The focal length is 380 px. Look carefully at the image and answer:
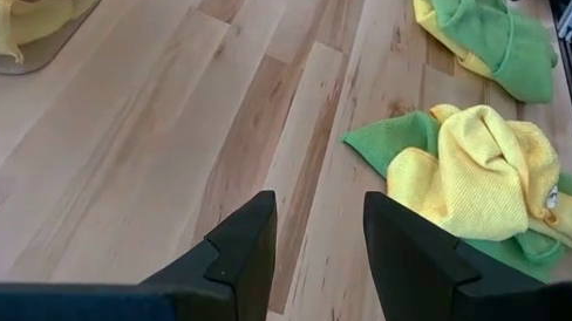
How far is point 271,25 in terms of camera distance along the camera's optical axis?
0.410 metres

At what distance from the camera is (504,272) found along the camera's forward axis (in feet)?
0.206

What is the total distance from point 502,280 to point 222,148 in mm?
280

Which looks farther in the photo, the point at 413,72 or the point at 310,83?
the point at 413,72

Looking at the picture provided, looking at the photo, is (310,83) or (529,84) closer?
(310,83)

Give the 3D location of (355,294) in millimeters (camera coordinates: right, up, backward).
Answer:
(55, -105, -300)

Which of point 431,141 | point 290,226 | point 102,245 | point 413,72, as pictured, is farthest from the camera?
point 413,72

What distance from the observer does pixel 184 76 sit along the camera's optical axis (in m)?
0.346

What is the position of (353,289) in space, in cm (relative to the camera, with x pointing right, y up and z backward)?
(5.3, -10.1, -30.1)

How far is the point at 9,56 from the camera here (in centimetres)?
29.8

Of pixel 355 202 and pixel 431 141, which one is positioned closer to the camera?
pixel 355 202

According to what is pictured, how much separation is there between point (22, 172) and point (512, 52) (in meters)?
0.543

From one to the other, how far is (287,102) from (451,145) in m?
0.155

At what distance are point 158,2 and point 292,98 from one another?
0.550ft

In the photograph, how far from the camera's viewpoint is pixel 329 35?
0.430 meters

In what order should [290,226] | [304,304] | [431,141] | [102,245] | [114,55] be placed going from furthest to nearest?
1. [431,141]
2. [114,55]
3. [290,226]
4. [304,304]
5. [102,245]

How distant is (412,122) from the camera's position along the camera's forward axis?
38.1 centimetres

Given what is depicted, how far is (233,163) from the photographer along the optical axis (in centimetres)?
32.1

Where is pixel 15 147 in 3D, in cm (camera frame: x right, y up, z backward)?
(-19.7, 1.0, -27.6)

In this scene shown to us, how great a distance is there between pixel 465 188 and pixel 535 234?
0.271ft

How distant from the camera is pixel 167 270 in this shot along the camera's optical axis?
0.063 meters

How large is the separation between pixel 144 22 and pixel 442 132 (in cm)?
29.9

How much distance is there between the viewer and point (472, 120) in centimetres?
33.4
